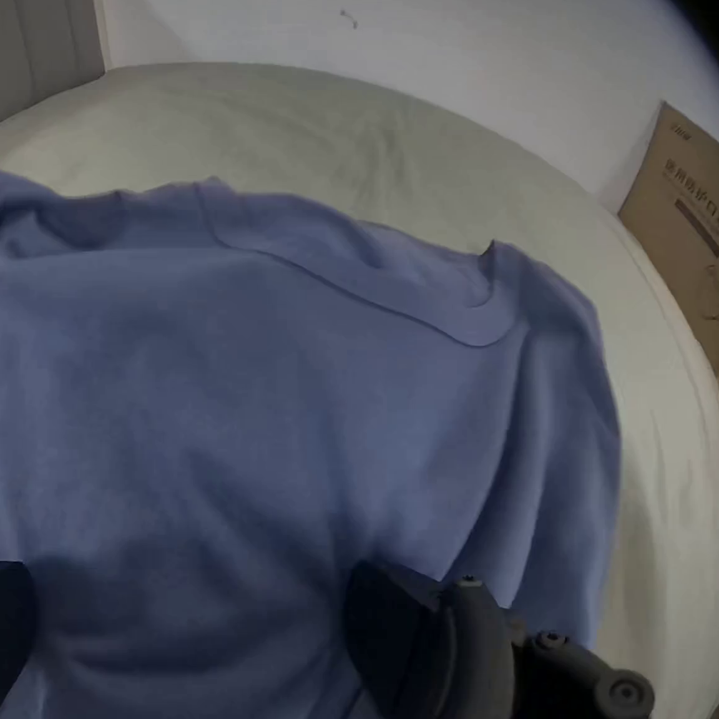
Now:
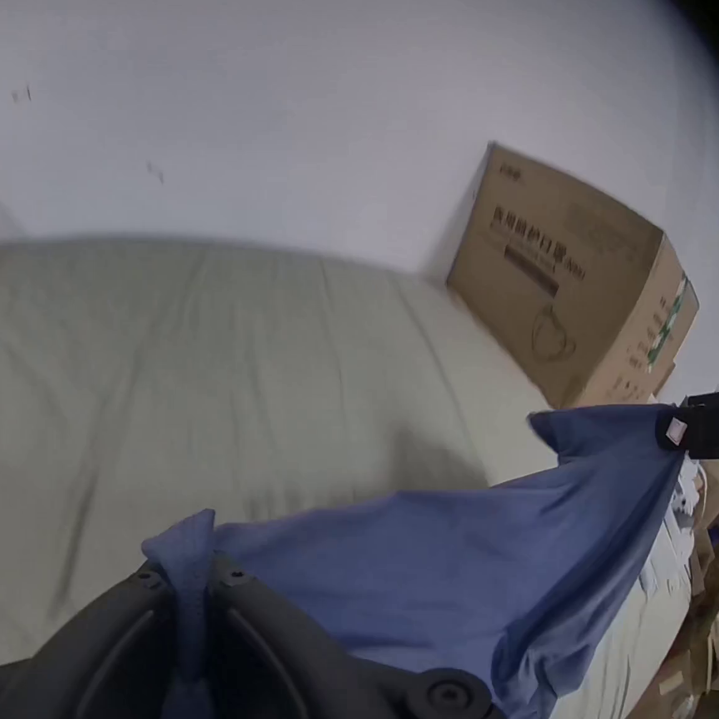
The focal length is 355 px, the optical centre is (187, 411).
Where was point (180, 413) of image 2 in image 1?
[453, 178]
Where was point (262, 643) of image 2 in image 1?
on the gripper
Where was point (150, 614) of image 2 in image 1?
on the gripper
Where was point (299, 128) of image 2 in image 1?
out of view
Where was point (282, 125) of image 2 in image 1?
out of view
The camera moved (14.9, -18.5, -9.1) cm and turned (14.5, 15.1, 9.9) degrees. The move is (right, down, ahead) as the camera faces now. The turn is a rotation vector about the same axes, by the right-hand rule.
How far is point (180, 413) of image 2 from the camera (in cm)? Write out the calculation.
In image 1: (453, 178)
Lens distortion: too large to triangulate
Depth by eye: about 41.9 cm
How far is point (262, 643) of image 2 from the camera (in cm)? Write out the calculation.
In image 1: it moves with the camera, so can't triangulate
Depth by eye: about 6.5 cm
